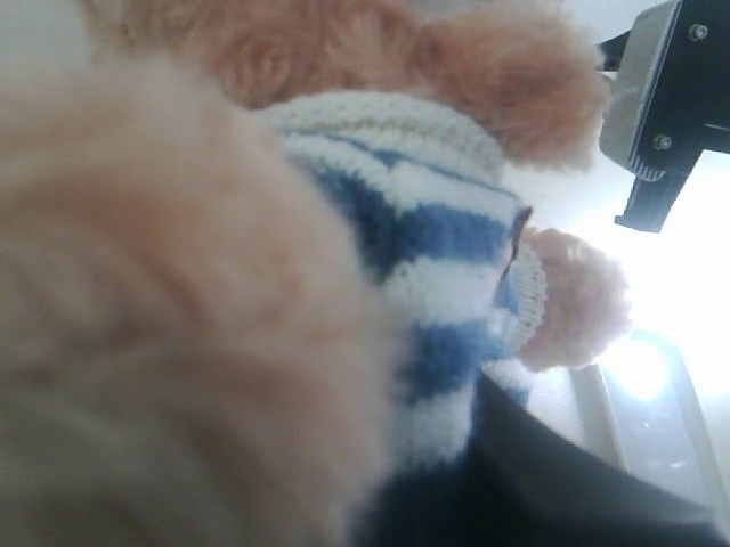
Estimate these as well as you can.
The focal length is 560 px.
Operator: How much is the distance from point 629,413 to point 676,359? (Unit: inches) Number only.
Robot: 5.8
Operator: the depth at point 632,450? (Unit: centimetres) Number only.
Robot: 45.4
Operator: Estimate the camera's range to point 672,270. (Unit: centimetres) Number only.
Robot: 67.0
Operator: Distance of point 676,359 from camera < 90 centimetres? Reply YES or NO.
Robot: YES.
